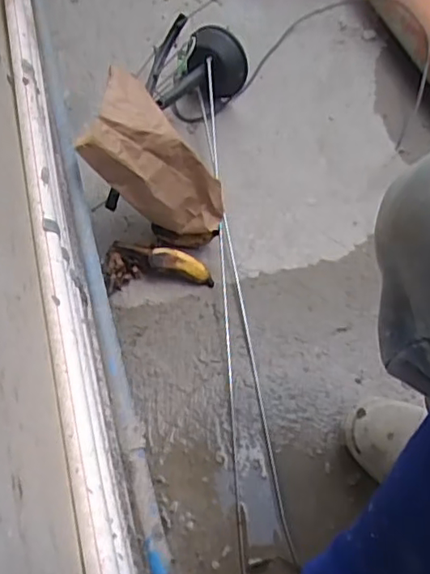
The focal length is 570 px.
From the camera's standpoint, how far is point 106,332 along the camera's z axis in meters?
0.636

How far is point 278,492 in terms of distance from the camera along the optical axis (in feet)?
2.297

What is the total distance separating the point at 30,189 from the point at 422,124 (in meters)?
0.720

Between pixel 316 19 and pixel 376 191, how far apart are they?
1.238ft

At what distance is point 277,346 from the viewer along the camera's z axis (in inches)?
31.36

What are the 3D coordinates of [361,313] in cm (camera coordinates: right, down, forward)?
(20.7, 3.9, 83.3)

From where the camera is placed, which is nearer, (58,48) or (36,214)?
(36,214)

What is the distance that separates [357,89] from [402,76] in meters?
0.076

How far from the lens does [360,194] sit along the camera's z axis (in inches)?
37.08

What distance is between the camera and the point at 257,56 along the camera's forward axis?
1.157 meters

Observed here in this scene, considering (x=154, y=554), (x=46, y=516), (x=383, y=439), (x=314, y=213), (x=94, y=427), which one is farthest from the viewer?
(x=314, y=213)

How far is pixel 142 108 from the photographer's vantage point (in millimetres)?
704

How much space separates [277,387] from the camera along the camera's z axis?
2.502 feet

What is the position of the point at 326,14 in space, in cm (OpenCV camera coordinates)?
(20.2, -49.9, 109.6)

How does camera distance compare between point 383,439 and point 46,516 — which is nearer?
point 46,516

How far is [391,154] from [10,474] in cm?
87.5

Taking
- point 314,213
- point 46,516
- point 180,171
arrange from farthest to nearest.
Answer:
point 314,213
point 180,171
point 46,516

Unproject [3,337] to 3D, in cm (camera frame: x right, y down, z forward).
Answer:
(-13.1, 3.1, 34.0)

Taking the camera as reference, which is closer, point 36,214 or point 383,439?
point 36,214

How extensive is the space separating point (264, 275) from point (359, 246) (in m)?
0.154

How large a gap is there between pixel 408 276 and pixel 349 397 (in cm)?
36.5

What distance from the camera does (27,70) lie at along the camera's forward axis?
65.9 cm

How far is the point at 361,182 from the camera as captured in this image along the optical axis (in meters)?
0.959
